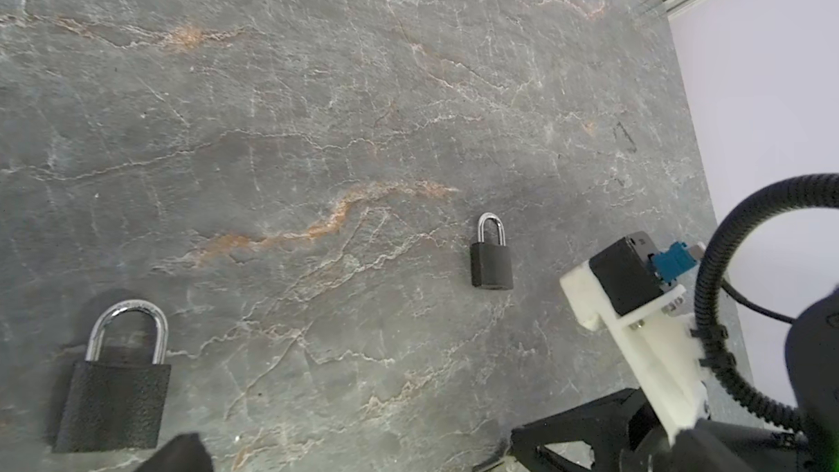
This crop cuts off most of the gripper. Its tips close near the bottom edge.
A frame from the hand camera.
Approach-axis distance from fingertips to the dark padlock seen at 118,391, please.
64 mm

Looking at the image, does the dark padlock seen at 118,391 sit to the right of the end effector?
no

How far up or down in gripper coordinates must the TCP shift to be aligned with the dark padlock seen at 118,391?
50 mm down

